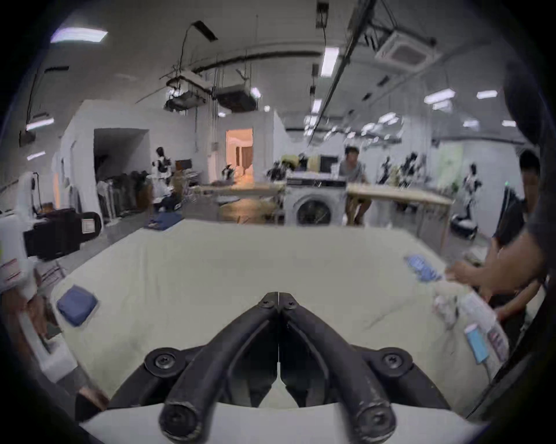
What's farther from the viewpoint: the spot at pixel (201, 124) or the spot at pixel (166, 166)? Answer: spot at pixel (201, 124)
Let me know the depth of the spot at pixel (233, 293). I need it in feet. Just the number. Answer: 1.6
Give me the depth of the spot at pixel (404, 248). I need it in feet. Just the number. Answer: 2.5
